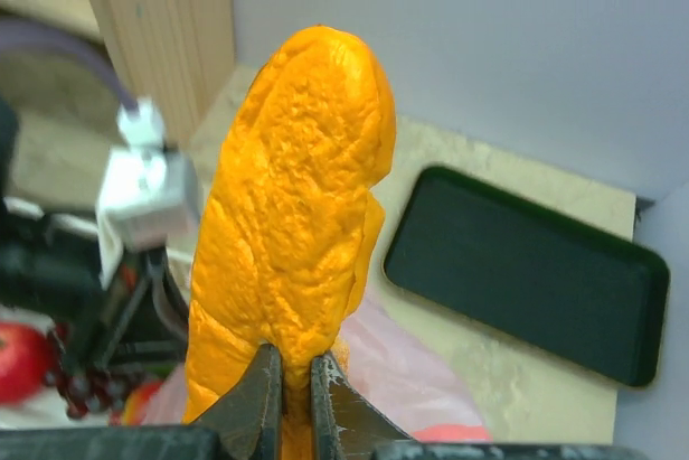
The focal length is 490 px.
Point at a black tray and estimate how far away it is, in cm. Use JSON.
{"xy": [527, 274], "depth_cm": 56.8}
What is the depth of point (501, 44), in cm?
51.0
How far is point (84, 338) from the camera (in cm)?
28.9
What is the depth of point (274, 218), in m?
0.122
